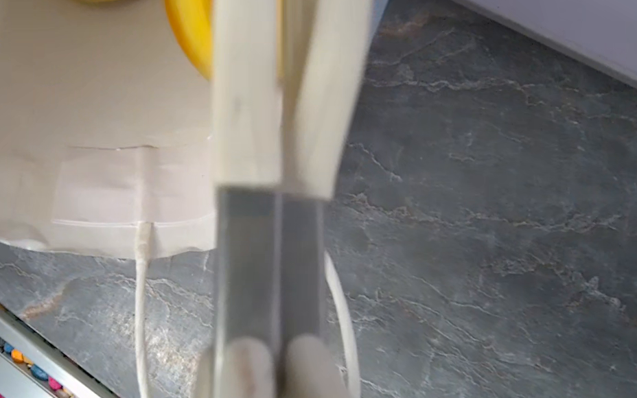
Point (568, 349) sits 0.253m from the camera.
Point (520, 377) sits 0.252m from the camera.
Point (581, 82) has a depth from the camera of 0.274m.
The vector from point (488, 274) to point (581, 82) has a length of 0.106m.
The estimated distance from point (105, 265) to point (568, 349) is 0.268m.
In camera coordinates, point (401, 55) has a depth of 0.282m.
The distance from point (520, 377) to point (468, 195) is 0.095m.
